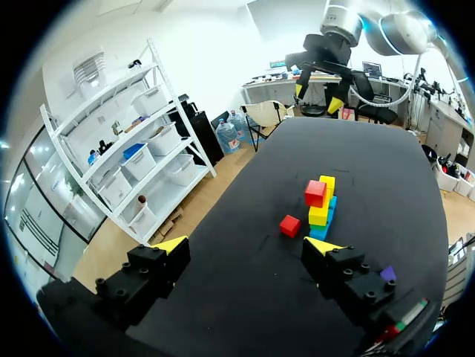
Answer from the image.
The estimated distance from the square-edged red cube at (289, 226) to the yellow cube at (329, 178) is 119 millimetres.
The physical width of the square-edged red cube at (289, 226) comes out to 38 millimetres.
